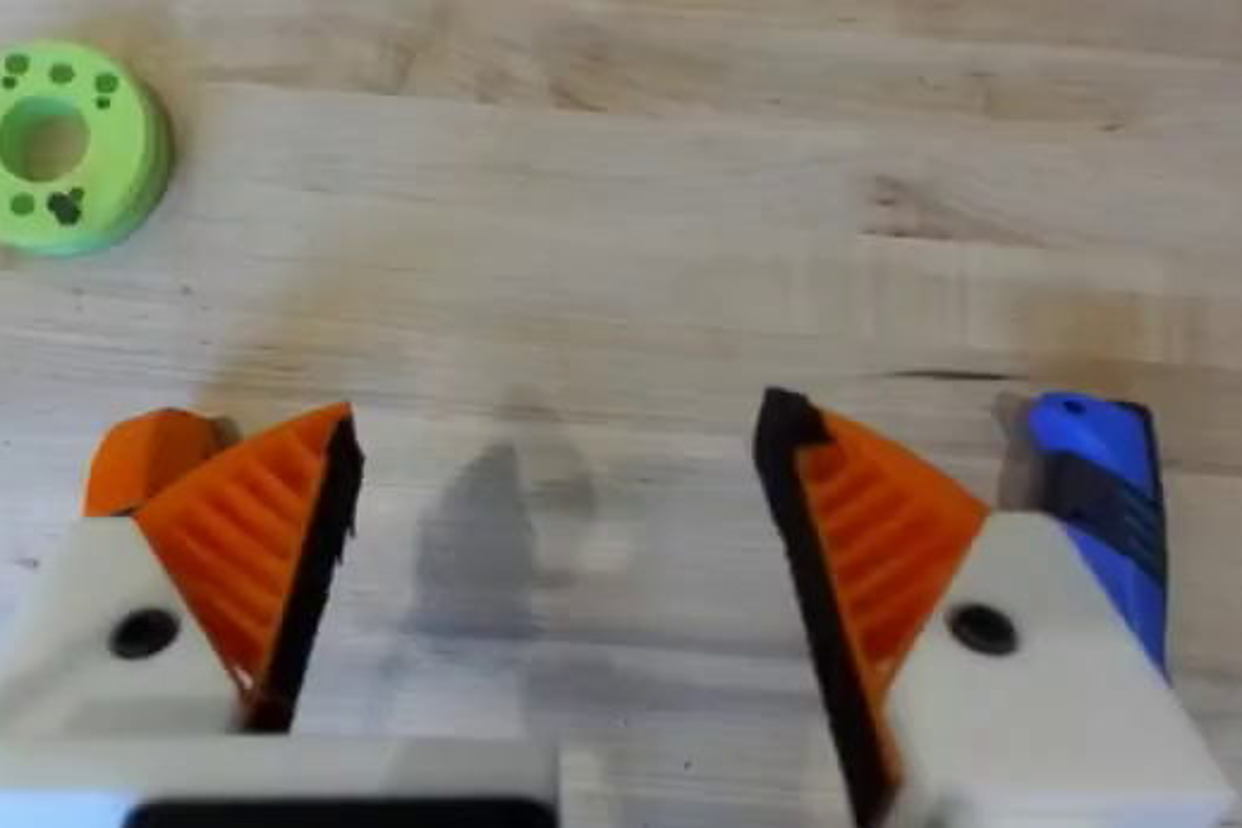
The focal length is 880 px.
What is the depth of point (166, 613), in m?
0.14
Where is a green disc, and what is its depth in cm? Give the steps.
Location: (49, 94)
Edges: (21, 248), (88, 49)
Apparent span = √((88 - 21)² + (248 - 49)²) = 210 px
Actual span ≈ 8.8 cm
Distance from the camera = focal length × actual span / apparent span = 880 × 8.8 / 210 = 36.9 cm
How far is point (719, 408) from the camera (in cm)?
36.6
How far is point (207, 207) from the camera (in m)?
0.37
